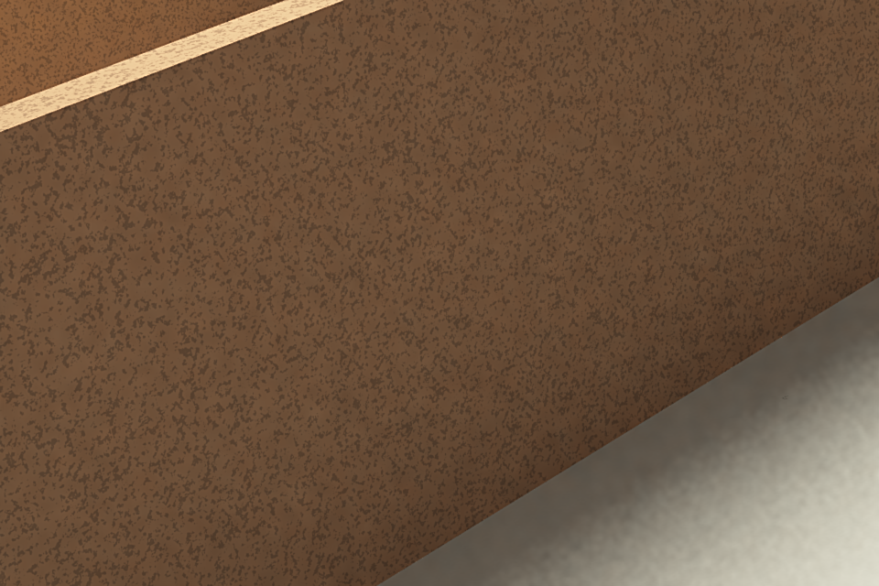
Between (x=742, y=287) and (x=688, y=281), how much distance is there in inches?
0.81

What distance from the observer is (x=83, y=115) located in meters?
0.36

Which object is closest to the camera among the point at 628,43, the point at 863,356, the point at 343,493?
the point at 343,493

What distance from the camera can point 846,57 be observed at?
50.9cm

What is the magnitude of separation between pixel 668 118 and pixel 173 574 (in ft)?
0.51

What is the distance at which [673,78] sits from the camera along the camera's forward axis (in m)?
0.47

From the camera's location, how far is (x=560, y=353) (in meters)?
0.46

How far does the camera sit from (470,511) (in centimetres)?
44.7

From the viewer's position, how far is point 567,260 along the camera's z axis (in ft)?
1.49

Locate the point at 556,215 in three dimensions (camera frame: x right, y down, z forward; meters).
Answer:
(0.025, -0.017, 0.448)

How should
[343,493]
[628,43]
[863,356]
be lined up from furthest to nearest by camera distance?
[863,356]
[628,43]
[343,493]

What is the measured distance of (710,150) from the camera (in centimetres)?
48.0

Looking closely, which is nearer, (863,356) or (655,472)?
(655,472)

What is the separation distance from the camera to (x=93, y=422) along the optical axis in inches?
14.75

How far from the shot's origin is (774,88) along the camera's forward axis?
0.49 m

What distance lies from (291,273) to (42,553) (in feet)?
0.23

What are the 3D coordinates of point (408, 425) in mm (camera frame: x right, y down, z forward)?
(-6, 27, 429)

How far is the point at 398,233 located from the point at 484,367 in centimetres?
4.1

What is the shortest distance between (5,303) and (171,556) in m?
0.06

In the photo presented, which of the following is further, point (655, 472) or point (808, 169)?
point (808, 169)

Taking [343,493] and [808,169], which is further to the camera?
[808,169]

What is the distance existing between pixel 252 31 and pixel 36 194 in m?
0.05

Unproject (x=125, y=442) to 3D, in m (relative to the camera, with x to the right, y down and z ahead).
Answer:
(-0.057, 0.027, 0.380)
